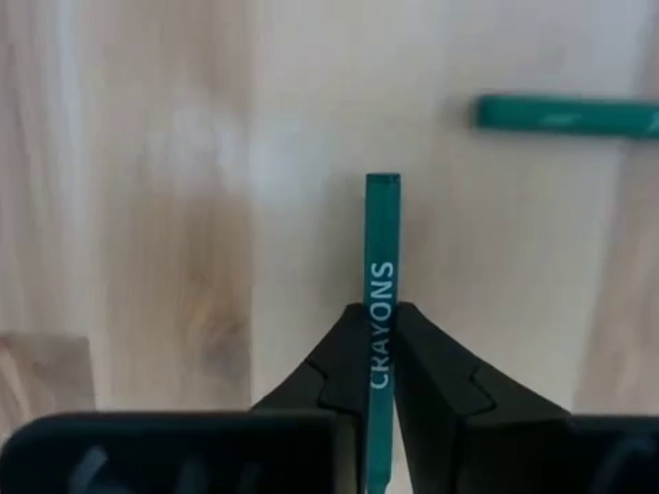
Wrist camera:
Input: Depth to pixel (640, 238), please.
Output: 0.106 m.
Input: Please report the distance between the lens and the green crayon at (382, 275).
Output: 0.100 m.
Input: depth from camera for pixel (602, 124)
Output: 0.096 m.
Input: What's the camera's distance to pixel (122, 21)?
Output: 0.099 m.
Input: what depth is pixel (537, 261) at
Output: 0.109 m.
